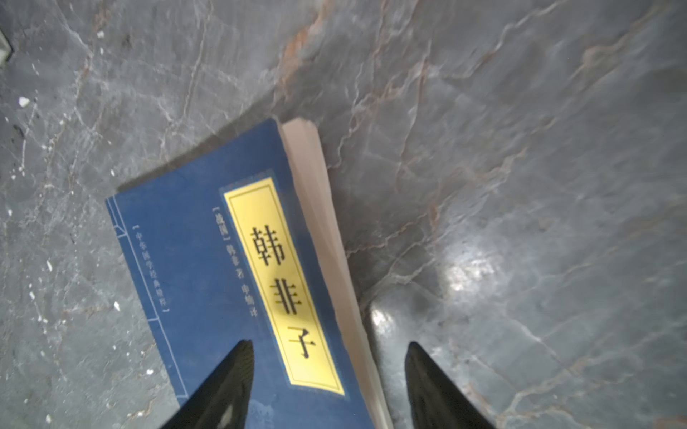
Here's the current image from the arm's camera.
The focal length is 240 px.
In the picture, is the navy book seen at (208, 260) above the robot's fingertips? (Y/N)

Y

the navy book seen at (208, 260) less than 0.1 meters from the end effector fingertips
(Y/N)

Y

